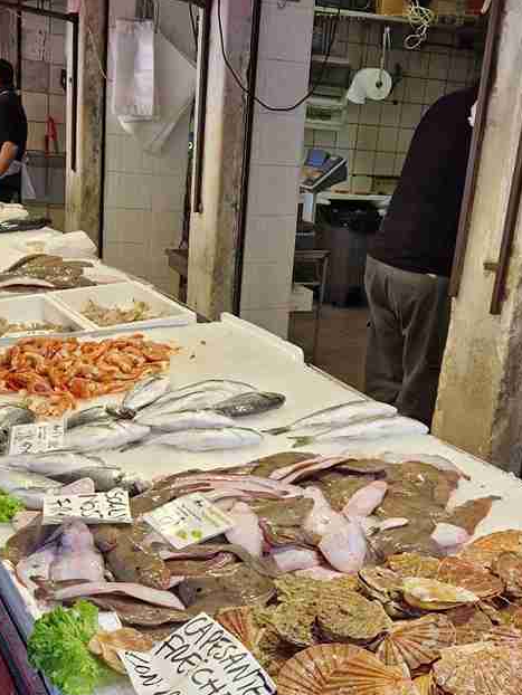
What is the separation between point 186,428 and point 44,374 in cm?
72

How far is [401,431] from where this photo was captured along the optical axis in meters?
2.90

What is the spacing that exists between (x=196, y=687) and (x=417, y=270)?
370cm

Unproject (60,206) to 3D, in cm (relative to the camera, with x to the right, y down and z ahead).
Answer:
(-293, -201, 1461)

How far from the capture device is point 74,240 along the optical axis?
5608 mm

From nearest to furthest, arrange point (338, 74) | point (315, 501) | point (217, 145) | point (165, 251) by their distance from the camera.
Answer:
point (315, 501) → point (217, 145) → point (165, 251) → point (338, 74)

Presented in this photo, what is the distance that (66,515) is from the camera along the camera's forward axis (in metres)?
2.13

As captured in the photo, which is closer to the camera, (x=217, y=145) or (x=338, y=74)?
(x=217, y=145)

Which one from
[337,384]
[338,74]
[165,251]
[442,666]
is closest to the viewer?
[442,666]

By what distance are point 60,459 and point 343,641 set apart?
1065mm

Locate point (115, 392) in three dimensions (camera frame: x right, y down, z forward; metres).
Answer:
(-0.47, 0.15, 3.14)

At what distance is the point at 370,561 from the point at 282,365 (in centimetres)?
154

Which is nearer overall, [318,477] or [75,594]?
[75,594]

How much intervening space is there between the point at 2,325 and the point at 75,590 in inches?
93.3

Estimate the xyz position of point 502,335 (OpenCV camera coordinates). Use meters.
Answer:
(1.06, -0.04, 4.34)

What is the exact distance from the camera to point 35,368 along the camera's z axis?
10.9 feet

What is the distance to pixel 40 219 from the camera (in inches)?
251

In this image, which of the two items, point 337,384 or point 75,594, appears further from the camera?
point 337,384

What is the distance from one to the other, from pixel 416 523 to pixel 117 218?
25.1 feet

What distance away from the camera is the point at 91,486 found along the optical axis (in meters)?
2.33

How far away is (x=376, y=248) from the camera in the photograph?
5229 mm

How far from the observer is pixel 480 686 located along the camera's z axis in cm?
149

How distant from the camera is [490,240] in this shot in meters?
4.43
